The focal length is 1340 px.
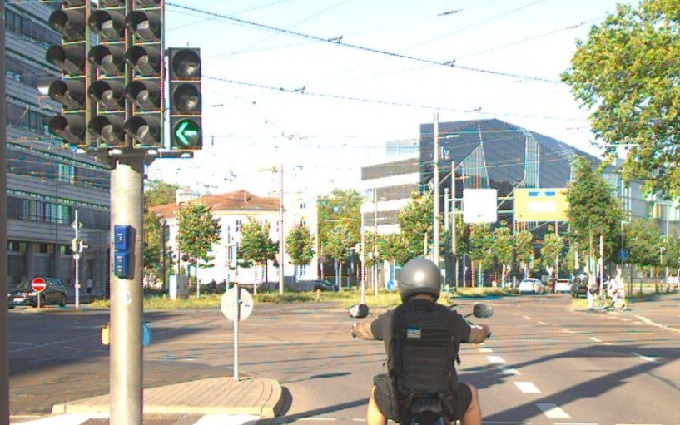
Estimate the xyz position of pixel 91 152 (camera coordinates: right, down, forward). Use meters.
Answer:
(-2.02, -0.46, 11.13)

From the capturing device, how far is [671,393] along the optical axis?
17.2m

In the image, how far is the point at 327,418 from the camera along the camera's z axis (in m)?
14.1

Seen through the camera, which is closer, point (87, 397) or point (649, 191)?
point (87, 397)

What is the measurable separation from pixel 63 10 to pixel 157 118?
120cm

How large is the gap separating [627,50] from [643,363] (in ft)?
129

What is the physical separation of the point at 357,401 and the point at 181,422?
3.12 metres

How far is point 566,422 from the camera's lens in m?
13.9

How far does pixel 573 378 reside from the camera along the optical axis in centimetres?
1924

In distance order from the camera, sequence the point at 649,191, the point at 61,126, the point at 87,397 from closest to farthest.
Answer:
the point at 61,126, the point at 87,397, the point at 649,191

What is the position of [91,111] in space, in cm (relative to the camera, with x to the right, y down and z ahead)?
(-197, -76, 1084)

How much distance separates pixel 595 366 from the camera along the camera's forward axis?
21.7 meters

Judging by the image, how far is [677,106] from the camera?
58.2 m

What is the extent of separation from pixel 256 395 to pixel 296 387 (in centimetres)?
238

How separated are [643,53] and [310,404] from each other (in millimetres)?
45858

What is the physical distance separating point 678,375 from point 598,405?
4.57 metres

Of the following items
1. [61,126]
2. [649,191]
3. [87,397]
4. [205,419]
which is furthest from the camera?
[649,191]

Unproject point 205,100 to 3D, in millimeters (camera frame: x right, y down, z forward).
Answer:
(-1092, -872, 11097)

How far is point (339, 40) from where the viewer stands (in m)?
24.5

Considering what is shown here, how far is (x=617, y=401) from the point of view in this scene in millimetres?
16279

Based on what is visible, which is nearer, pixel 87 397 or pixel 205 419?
pixel 205 419

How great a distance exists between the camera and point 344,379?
18964mm
